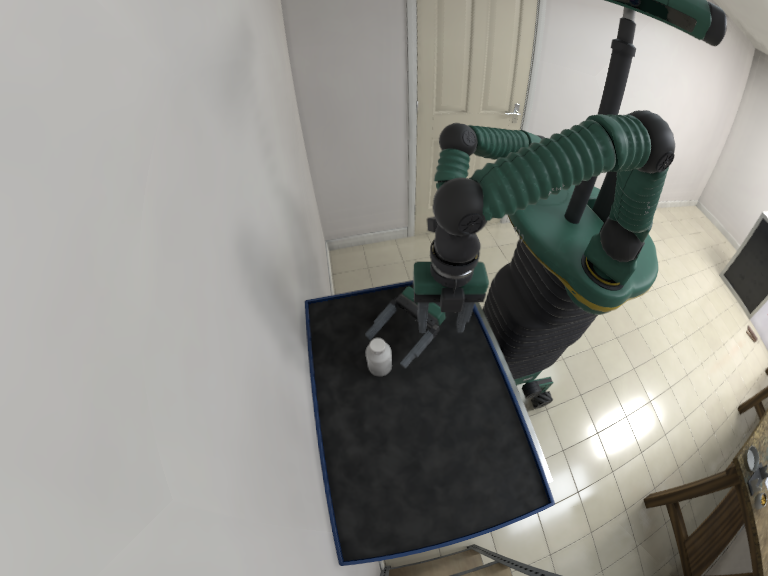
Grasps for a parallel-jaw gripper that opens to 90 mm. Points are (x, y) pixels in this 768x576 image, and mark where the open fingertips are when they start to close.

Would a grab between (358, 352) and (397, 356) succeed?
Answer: Yes

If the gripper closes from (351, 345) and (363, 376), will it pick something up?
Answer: No

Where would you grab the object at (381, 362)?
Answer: [[358, 355], [397, 351]]

